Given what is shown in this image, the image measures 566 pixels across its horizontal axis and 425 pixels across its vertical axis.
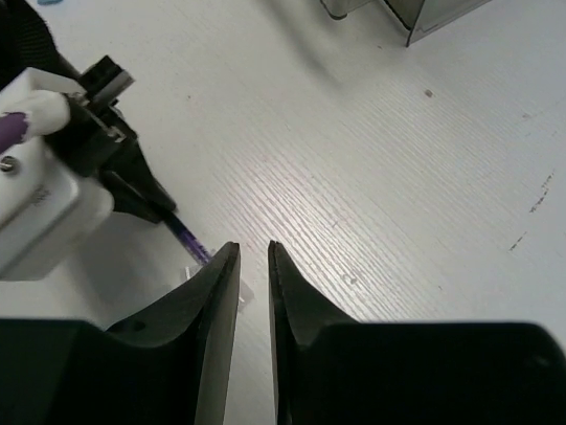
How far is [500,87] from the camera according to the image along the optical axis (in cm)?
31.9

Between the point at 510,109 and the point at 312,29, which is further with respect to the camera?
the point at 312,29

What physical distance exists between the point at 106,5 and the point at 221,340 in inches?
14.05

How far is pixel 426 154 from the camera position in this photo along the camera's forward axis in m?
0.304

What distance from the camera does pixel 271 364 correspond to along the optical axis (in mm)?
264

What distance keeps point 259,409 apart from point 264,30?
286 mm

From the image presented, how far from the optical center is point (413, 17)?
0.312m

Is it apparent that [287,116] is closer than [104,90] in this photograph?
No

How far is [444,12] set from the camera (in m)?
0.315

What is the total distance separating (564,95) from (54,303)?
40.5cm

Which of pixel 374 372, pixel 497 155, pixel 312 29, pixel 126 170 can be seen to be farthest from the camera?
pixel 312 29

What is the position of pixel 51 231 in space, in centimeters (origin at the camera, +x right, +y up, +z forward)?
(-7.0, -0.6, 12.1)

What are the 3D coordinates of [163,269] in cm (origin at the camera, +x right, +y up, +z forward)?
(-8.3, -4.0, 28.3)

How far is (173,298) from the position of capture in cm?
9.3

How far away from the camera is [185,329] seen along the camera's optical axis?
7.3 centimetres

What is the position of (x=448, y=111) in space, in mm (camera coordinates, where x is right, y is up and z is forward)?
(126, 77, 313)

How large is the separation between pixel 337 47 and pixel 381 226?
15.2 cm

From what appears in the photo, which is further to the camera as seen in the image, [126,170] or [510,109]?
[510,109]

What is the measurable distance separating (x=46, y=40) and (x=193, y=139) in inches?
5.28

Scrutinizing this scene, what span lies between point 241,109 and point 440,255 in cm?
18.1

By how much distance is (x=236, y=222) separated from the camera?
291 millimetres

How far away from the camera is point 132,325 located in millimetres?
75

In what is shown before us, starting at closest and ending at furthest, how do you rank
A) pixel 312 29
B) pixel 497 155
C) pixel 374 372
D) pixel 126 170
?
pixel 374 372 < pixel 126 170 < pixel 497 155 < pixel 312 29
